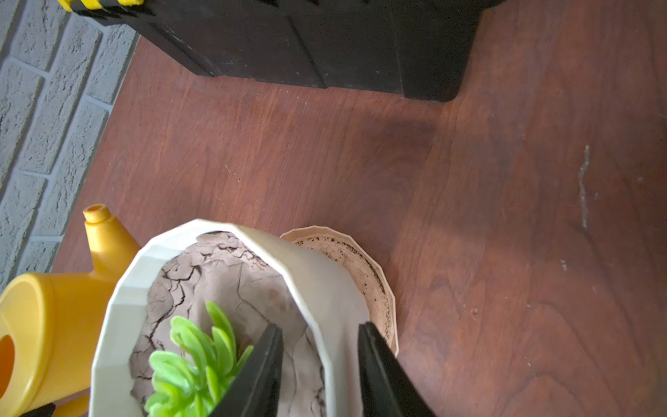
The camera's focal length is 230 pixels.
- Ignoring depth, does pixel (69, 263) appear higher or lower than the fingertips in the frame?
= higher
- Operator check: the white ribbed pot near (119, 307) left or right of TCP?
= left
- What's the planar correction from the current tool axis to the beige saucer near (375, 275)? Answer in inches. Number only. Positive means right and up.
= [1.7, -1.9]
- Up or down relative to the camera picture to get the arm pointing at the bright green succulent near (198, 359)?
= down
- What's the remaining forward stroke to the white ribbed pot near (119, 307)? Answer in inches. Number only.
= 1.1
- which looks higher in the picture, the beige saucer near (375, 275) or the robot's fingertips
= the beige saucer near (375, 275)
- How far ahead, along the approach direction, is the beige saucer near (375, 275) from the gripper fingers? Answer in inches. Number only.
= 3.4
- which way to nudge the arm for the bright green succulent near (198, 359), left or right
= left
